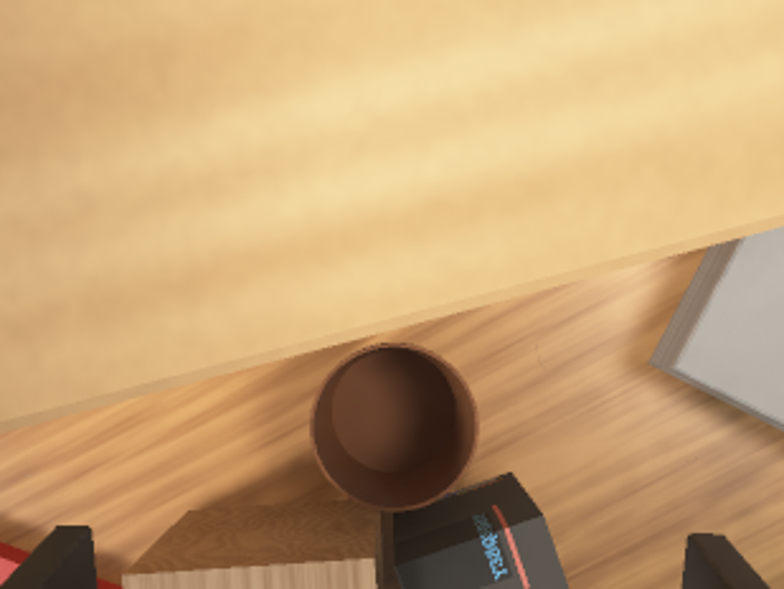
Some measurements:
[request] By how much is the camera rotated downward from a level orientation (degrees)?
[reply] 89
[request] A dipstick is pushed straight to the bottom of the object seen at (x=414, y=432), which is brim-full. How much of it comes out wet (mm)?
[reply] 34
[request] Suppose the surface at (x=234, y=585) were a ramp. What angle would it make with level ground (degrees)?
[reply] 0
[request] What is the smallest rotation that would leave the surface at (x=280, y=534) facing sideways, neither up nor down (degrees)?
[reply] 0
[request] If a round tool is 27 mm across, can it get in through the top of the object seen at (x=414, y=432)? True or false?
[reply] True
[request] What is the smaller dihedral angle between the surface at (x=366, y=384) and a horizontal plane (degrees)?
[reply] 0
